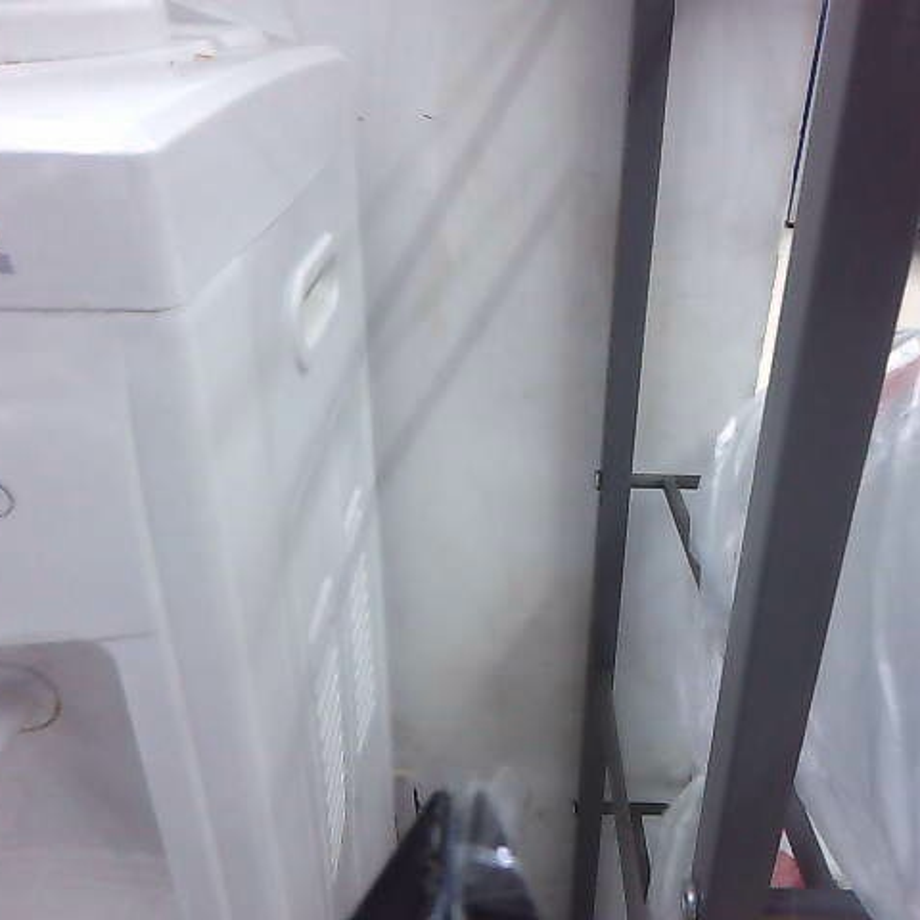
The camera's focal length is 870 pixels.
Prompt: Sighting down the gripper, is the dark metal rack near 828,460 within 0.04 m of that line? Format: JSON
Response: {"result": false}

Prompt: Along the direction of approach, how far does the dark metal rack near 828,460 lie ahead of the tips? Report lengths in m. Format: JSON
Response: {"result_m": 0.106}

